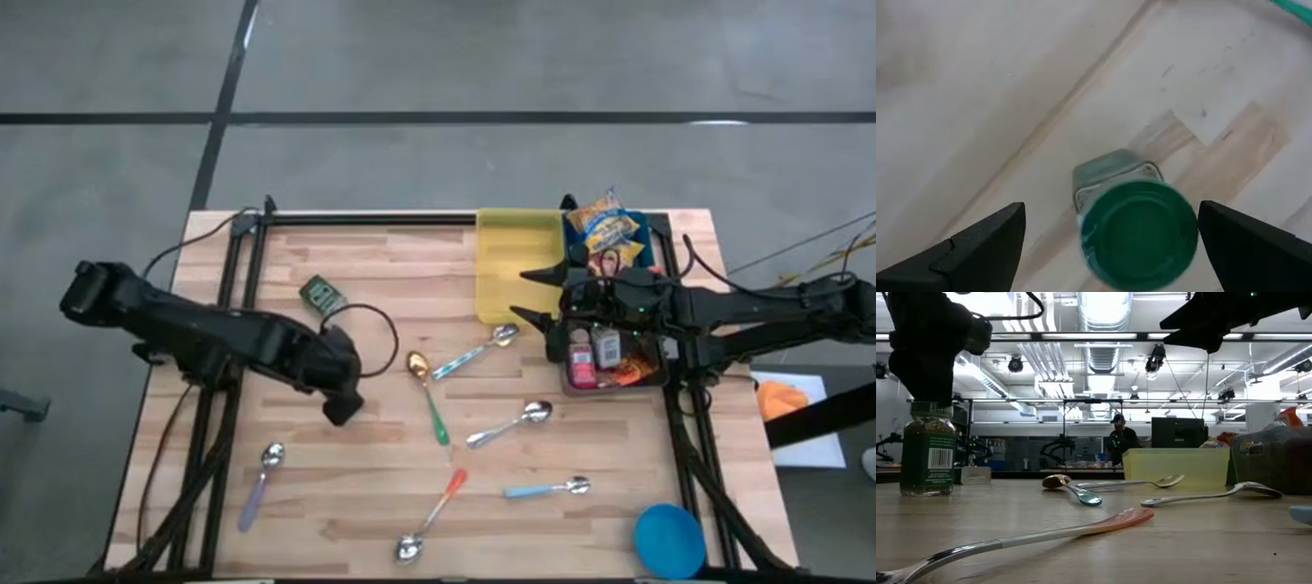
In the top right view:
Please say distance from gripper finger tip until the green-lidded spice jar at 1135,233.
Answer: 11 mm
